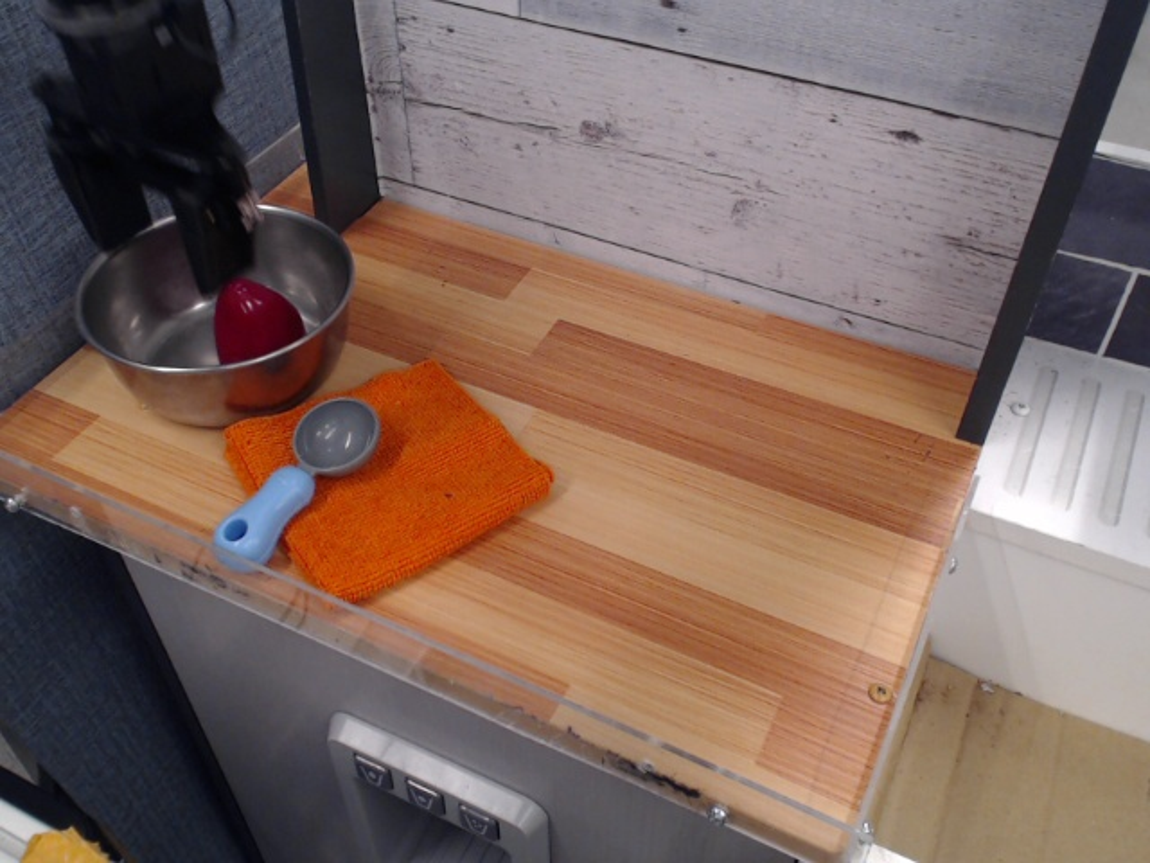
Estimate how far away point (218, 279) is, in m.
0.431
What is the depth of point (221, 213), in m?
0.411
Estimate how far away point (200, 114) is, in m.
0.413
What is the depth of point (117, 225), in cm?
45.8
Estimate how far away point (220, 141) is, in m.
0.401
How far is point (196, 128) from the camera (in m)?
0.406
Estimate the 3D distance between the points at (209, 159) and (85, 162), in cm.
7.1
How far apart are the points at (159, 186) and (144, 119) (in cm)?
3.1
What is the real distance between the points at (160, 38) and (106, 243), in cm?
10.3
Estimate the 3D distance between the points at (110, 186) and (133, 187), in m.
0.012
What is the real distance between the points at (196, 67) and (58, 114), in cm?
6.7
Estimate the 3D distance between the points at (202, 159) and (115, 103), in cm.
3.6
